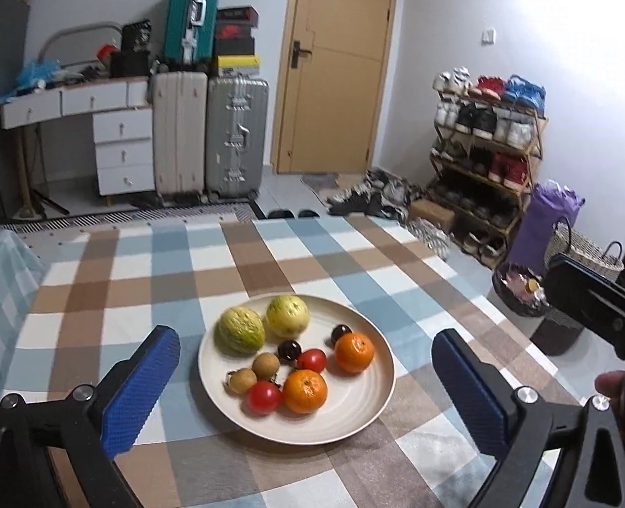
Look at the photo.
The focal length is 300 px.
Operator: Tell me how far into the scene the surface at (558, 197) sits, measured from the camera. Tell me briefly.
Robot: 120cm from the camera.
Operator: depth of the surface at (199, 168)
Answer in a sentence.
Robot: I'd estimate 186cm.
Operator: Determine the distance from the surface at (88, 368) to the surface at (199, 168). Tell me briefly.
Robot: Roughly 179cm.
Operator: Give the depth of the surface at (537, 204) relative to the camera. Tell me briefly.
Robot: Roughly 130cm from the viewpoint.
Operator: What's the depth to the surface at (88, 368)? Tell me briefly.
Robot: Depth: 28cm.
